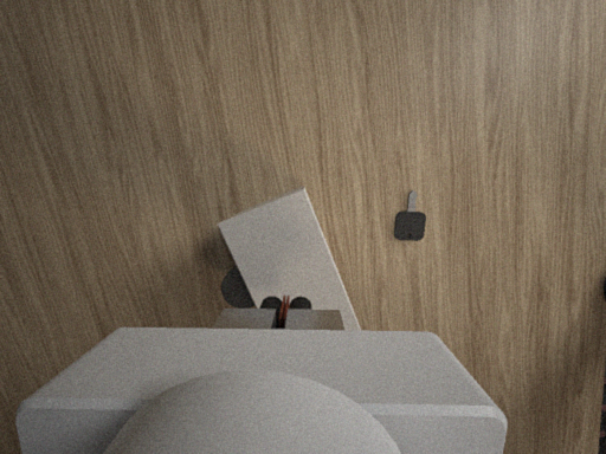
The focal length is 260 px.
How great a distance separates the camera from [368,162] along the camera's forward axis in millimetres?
234

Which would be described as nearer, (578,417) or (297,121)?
(297,121)

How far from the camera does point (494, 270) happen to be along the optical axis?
253mm

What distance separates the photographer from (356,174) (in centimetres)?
23.6

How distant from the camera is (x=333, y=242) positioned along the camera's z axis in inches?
9.76

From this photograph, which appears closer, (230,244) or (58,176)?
(230,244)

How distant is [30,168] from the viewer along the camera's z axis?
0.770 ft

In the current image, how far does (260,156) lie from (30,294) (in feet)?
0.886

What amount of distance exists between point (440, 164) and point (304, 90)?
0.457 ft

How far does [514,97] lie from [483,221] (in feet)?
0.363

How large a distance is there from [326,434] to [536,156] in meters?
0.301

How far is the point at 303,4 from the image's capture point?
0.211 m

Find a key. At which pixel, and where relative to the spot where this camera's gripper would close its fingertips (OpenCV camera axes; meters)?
[410,221], offset (0.109, -0.051, 0.105)

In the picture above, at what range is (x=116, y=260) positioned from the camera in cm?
25.1

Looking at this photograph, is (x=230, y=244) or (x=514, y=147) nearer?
(x=230, y=244)

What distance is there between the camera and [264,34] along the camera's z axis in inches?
8.47

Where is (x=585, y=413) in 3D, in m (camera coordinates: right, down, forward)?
(0.311, 0.205, 0.283)

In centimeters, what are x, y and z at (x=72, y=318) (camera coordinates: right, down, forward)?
(-23.4, 9.3, 26.2)

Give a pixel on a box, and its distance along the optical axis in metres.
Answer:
(287, 254), 0.157 metres
